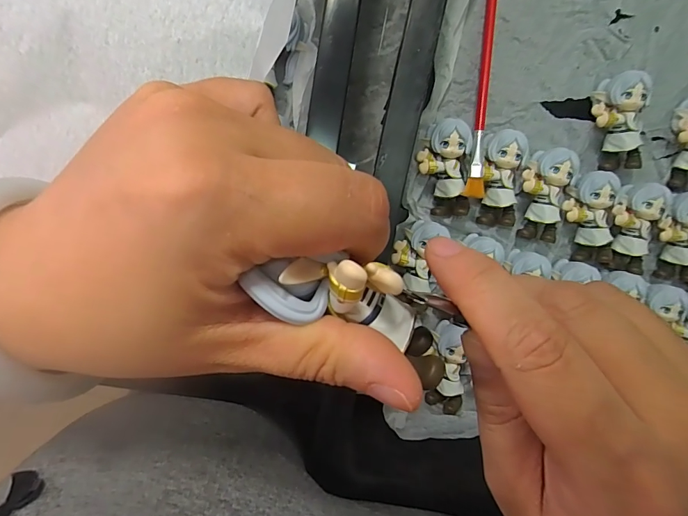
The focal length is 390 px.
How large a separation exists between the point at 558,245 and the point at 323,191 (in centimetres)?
26.4

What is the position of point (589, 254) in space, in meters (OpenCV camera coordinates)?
(0.179, -0.003, 0.281)

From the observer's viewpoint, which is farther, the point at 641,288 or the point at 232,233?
the point at 641,288

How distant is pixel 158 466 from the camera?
158mm

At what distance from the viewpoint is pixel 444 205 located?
0.891ft

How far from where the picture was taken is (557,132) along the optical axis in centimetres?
27.9

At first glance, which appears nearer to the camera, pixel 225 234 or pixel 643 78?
pixel 225 234

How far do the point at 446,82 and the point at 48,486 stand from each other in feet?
0.970

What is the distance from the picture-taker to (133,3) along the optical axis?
16.1cm

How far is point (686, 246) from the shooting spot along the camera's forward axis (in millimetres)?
273

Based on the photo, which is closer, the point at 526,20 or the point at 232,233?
the point at 232,233

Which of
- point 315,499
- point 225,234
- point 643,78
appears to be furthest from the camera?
point 643,78

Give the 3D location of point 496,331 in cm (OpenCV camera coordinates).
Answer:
(3.6, 1.7, 9.1)

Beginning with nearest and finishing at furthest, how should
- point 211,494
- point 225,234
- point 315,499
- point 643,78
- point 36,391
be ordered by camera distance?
point 225,234, point 36,391, point 211,494, point 315,499, point 643,78

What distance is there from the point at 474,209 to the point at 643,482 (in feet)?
0.731

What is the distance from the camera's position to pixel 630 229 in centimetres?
27.4

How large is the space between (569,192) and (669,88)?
0.344 feet

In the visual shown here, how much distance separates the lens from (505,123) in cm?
27.5

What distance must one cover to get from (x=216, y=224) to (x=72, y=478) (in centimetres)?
14.5

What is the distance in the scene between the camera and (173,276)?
76mm

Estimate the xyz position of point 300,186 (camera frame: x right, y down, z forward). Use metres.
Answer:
(-0.009, -0.014, 0.078)

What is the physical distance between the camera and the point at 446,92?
270mm

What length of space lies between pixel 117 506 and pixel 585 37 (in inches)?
14.70
